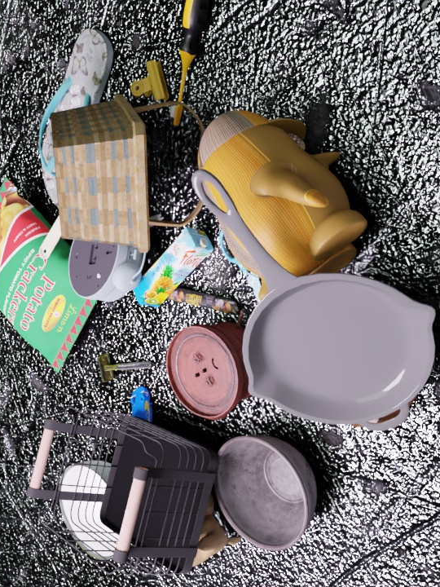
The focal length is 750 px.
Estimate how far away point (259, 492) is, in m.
0.902
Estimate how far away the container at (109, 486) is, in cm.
97.3
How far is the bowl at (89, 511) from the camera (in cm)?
117.5
